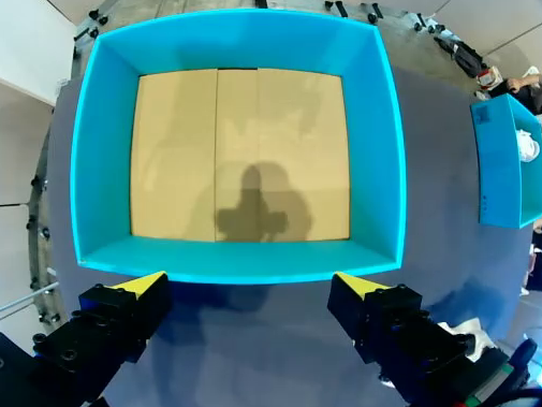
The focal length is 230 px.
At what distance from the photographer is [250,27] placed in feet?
0.723

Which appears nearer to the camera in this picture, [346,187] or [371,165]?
[371,165]

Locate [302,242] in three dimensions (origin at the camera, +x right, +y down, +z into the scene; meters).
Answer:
(0.048, 0.060, 0.346)

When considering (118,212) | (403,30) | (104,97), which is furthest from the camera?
(403,30)

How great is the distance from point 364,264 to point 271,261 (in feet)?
0.345

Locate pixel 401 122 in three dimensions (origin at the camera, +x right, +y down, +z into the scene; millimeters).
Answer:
(253, -147, 361)

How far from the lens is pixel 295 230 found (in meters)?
0.346

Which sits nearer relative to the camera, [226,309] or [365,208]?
[365,208]

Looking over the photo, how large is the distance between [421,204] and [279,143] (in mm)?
299

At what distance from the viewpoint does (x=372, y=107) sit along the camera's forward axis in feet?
0.845

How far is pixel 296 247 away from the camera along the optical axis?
0.315 meters

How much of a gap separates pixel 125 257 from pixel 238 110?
0.265m

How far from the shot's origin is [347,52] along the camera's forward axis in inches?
10.51

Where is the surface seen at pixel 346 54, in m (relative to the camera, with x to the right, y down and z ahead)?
(0.118, -0.219, 0.273)

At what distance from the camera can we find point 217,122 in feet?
1.069

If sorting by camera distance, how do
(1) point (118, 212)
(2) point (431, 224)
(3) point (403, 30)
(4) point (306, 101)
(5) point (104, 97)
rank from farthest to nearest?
(3) point (403, 30)
(2) point (431, 224)
(4) point (306, 101)
(1) point (118, 212)
(5) point (104, 97)

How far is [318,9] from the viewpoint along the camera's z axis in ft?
3.628

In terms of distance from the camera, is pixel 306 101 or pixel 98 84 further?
pixel 306 101

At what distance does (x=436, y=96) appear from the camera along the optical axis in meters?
0.369

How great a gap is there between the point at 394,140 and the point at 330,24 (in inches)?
6.37

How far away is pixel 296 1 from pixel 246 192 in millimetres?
1559

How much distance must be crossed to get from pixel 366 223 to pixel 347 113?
18.1 centimetres

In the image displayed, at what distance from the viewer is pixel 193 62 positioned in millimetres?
294
